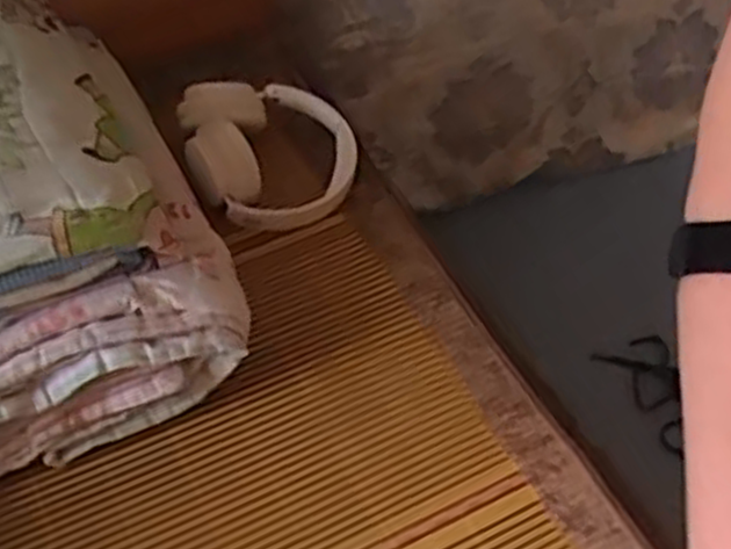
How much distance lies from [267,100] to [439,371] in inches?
13.99

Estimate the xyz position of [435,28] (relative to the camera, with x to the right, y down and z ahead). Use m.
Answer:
(0.090, -0.311, 1.176)

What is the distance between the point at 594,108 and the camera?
1376 millimetres

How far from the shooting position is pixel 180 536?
2.296 ft

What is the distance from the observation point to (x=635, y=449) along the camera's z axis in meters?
1.138

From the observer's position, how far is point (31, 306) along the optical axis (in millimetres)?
713

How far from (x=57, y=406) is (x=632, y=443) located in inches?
28.79

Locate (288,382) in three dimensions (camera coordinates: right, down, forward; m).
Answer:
(-0.066, 0.094, 0.787)

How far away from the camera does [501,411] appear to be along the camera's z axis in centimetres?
75.5

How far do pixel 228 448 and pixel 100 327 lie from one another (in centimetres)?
14.3

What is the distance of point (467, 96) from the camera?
1245 millimetres

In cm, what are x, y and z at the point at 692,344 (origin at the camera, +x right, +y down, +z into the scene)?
(13.6, 2.9, 37.5)

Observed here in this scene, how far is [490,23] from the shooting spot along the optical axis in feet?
3.970

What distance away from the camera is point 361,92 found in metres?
1.181

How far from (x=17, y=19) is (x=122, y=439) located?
397mm

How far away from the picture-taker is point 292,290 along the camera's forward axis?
853 mm
